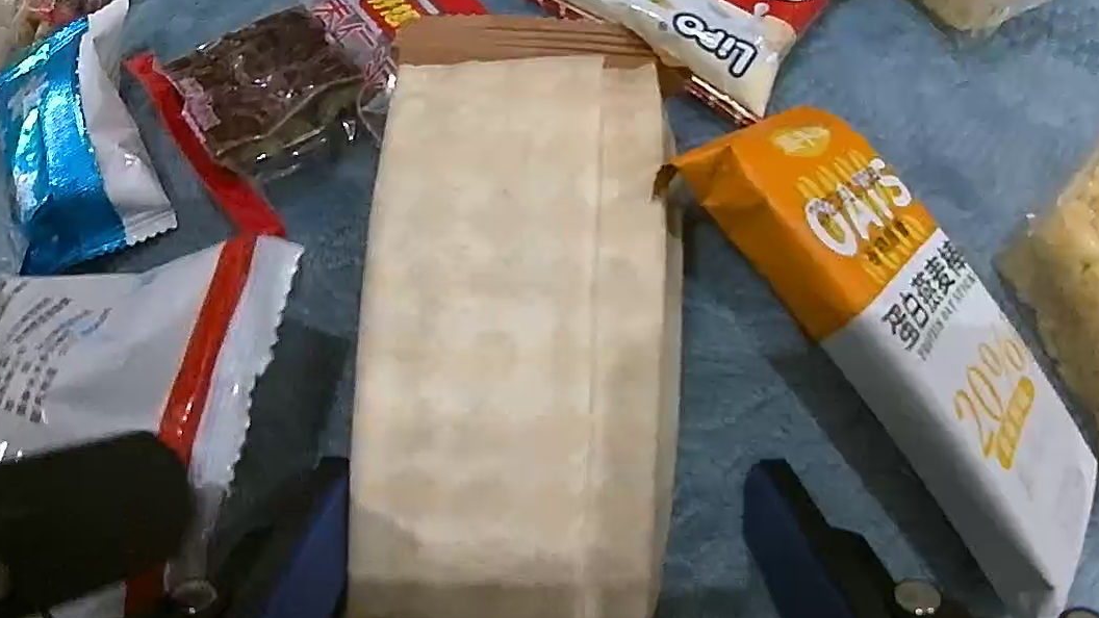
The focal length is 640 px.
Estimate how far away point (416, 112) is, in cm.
12.1
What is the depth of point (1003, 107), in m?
0.142
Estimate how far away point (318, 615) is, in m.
0.079
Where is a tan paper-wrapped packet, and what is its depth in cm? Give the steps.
Location: (516, 311)
Edges: (358, 329), (680, 361)
Size in the image = √((680 − 358)² + (361 − 329)²) = 324 px
True size ≈ 5.7 cm
Depth = focal length × true size ÷ size in the image = 640 × 5.7 ÷ 324 = 11.3 cm
